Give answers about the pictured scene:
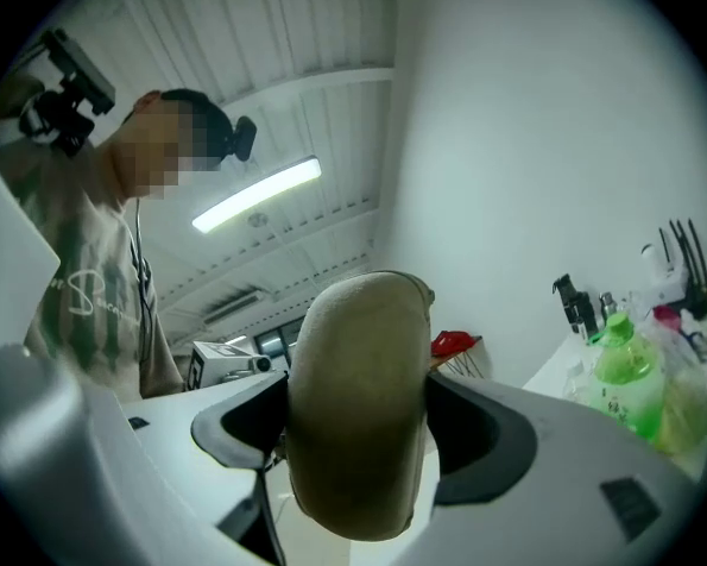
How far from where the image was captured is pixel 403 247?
7.545ft

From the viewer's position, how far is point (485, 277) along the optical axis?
1.142 m

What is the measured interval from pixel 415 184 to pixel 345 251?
7.238 feet

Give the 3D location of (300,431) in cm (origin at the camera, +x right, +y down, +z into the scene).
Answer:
(-2.9, 8.0, 7.9)

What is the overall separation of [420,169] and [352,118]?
2.584 feet

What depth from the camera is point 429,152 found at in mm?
1109

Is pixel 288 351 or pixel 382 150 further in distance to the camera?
pixel 288 351

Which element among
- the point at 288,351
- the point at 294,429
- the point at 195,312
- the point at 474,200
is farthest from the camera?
the point at 288,351

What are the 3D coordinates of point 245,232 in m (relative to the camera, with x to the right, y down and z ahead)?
(-1.367, -0.643, 2.027)

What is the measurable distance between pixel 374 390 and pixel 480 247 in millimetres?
1367

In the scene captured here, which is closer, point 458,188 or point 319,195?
point 458,188

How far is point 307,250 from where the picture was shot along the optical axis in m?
2.951

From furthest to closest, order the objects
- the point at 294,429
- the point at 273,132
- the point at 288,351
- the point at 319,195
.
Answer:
1. the point at 288,351
2. the point at 319,195
3. the point at 273,132
4. the point at 294,429

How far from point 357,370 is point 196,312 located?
14.095ft

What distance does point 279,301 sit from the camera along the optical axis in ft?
12.946

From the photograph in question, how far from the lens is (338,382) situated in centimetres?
8.2

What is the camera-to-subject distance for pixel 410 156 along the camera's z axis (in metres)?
1.331

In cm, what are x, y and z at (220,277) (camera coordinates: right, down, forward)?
(-195.5, -8.4, 228.2)

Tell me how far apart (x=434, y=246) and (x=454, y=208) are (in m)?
0.508

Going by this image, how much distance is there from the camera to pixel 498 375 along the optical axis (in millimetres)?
1242

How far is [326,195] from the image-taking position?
82.09 inches

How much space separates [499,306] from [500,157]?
38.08 inches
